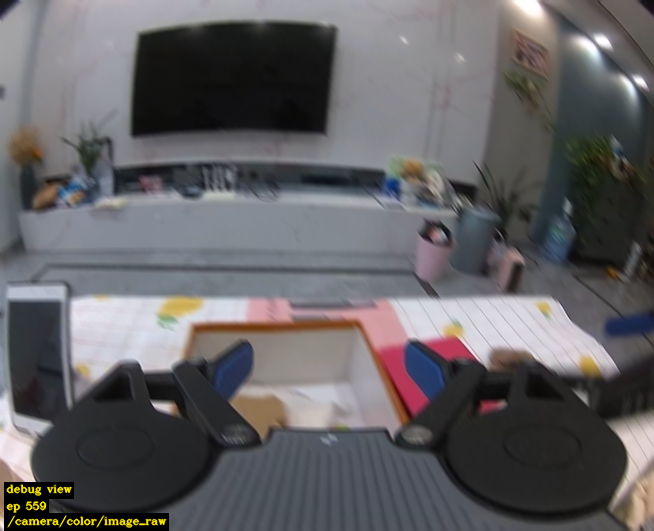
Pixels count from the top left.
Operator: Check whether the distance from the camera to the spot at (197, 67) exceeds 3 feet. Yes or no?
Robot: Yes.
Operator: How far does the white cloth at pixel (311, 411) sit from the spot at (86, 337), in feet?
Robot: 1.4 feet.
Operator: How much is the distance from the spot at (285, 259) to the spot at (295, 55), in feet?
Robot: 3.8 feet.
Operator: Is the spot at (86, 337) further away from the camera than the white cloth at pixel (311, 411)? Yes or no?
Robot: Yes.
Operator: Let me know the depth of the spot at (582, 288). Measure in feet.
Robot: 5.6 feet.
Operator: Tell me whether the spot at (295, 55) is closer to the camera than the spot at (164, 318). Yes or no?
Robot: No.
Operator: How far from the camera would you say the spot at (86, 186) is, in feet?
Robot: 4.6 feet.
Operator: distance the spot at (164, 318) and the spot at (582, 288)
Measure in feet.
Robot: 8.3 feet.
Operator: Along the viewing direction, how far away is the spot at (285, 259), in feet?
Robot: 5.4 feet.
